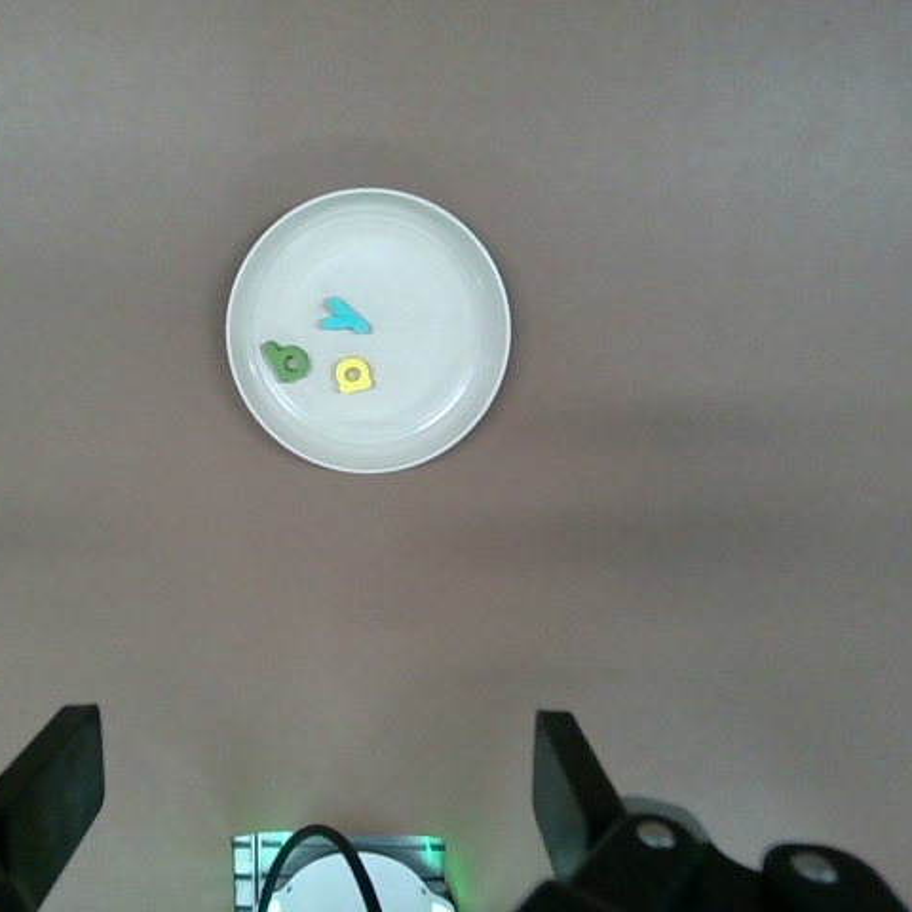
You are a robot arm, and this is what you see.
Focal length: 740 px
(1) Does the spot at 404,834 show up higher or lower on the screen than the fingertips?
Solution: lower
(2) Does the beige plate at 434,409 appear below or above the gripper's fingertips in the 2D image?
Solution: above
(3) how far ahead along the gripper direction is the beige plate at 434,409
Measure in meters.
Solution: 0.388m
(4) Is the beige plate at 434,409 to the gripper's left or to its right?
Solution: right
